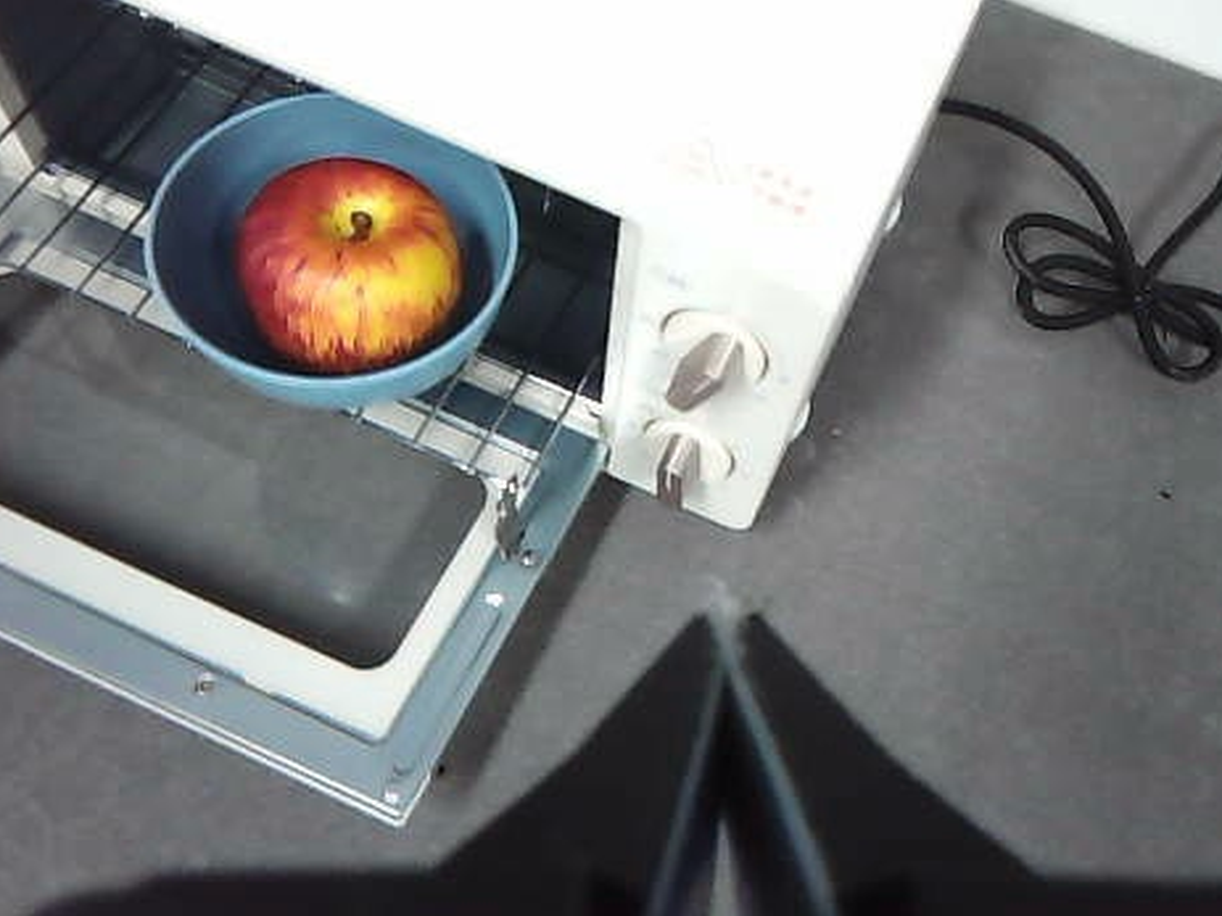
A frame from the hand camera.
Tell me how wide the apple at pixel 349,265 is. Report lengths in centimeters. 6.8 cm
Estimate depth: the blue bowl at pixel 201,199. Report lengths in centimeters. 41.2 cm
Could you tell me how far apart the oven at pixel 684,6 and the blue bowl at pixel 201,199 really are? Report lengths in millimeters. 180 mm
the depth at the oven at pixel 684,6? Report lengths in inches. 15.0 in
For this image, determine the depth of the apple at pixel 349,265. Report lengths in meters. 0.379 m
